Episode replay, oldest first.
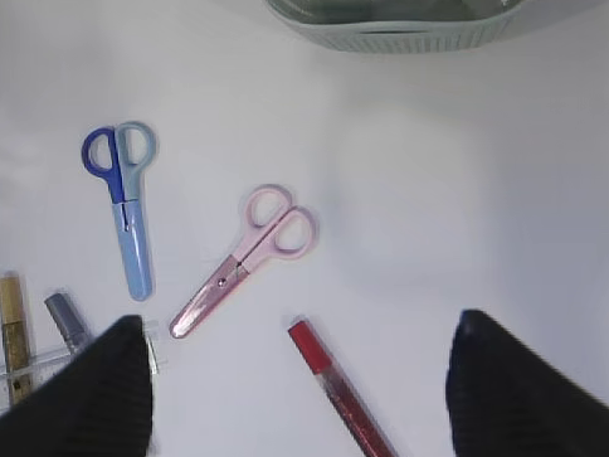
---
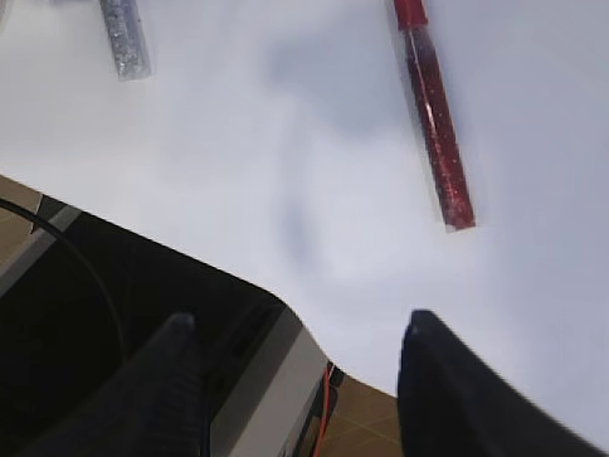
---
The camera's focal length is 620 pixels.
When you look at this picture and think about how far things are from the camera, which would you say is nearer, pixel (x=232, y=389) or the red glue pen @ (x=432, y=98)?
the red glue pen @ (x=432, y=98)
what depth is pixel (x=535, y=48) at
about 0.284 m
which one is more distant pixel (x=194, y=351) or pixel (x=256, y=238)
pixel (x=256, y=238)
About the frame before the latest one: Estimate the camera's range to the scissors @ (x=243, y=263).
about 0.407 m
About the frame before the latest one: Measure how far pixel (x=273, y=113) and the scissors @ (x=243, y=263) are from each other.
about 0.101 m
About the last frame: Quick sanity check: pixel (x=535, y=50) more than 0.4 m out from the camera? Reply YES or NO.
NO
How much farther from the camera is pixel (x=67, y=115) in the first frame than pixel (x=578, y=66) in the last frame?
0.162 m
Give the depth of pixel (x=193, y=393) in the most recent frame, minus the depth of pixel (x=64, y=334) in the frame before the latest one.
-0.321 m
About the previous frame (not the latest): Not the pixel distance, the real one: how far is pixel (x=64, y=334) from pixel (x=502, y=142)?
about 0.318 m
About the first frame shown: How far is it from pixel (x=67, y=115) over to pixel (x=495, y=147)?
about 0.297 m
